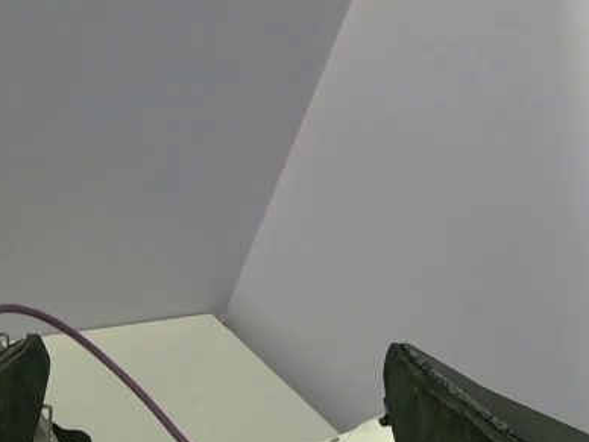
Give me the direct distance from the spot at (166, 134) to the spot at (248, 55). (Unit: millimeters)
182 mm
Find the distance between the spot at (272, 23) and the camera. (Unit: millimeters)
966 mm
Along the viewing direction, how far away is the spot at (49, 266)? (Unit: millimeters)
874 mm
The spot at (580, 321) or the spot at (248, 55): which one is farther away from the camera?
The spot at (248, 55)
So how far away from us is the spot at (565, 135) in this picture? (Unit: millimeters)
856 mm
